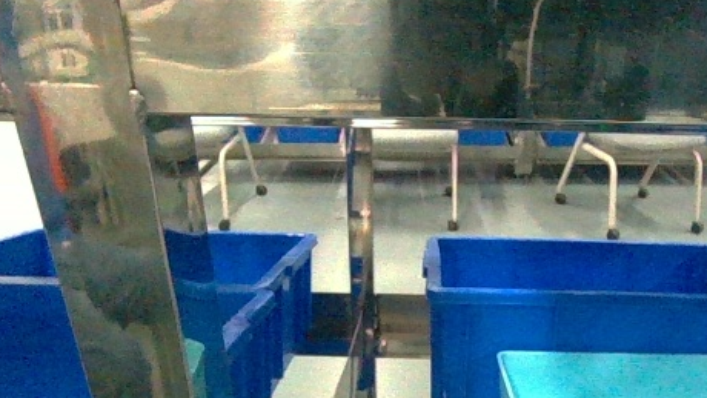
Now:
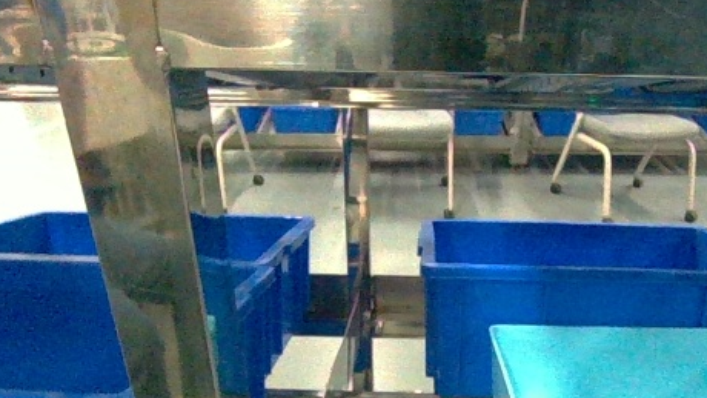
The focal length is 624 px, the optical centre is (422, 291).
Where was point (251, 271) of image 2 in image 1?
[250, 295]
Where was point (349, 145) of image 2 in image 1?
[352, 158]
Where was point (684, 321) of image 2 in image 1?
[699, 347]
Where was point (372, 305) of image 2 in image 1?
[376, 324]
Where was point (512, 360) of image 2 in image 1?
[521, 389]
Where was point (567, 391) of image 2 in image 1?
out of view
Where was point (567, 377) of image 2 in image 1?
out of view
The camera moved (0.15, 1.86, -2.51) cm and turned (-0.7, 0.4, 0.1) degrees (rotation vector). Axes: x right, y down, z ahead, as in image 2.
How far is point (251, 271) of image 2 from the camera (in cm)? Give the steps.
Match in image 1: (250, 295)
Lens distortion: small
Corrected for the turn = (250, 295) rotated by (0.7, -0.4, -0.1) degrees = (245, 288)
Parallax in y = 288 - 271 = 17 px
Pixels from centre = 288 - 291 = -3 px
Depth = (focal length · move down - pixels from centre · move ahead) / parallax = (624 · 1.86 - (-3) · (-2.51)) / 17 = (1160.64 - 7.53) / 17 = 1153.11 / 17 = 67.8 cm
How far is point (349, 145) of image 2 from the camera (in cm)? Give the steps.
Match in image 1: (352, 158)
Lens distortion: small
Corrected for the turn = (352, 158) rotated by (0.7, -0.4, -0.1) degrees = (347, 150)
Parallax in y = 150 - 145 = 5 px, too small to triangulate
Depth by eye ≈ 95.9 cm
